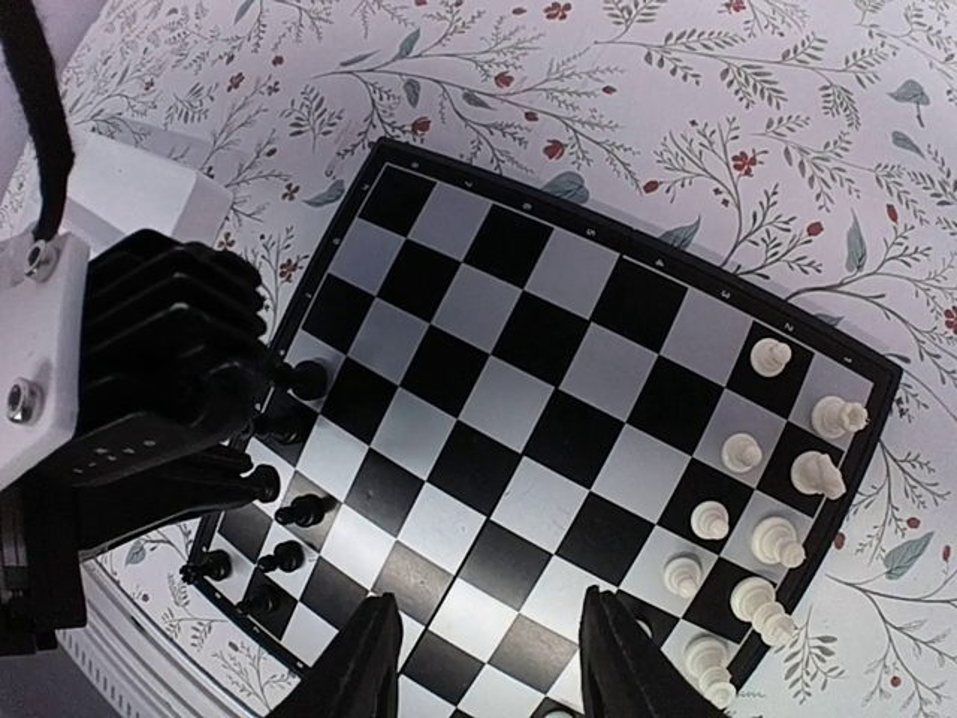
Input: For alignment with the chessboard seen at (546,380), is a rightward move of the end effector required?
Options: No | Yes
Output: Yes
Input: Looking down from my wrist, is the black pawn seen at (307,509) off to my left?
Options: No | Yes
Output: Yes
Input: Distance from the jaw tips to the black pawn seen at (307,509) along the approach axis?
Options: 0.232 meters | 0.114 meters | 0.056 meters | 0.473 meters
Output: 0.114 meters
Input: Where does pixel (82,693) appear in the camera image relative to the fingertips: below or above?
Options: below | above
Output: below
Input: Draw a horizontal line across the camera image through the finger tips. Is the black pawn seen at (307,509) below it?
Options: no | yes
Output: no
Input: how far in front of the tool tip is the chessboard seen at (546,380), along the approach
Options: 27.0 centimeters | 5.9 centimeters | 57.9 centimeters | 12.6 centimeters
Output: 12.6 centimeters
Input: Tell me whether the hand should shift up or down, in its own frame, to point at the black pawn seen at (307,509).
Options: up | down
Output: down
